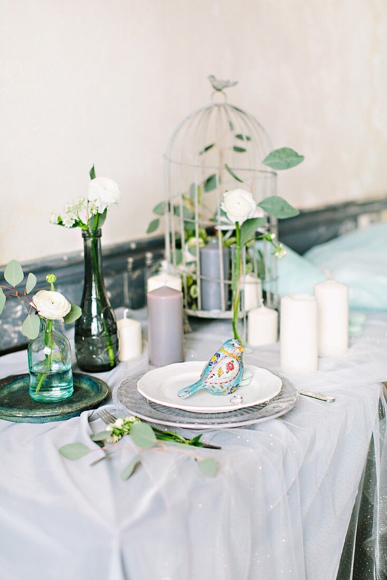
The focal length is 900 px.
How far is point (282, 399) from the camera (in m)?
1.481
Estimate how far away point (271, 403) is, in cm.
147.0
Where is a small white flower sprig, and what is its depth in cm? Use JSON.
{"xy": [141, 442], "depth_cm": 129.5}
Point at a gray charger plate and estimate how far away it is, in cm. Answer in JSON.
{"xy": [201, 421], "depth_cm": 139.1}
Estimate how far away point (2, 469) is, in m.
1.329
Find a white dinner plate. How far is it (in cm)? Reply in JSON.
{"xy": [204, 400], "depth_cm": 149.3}
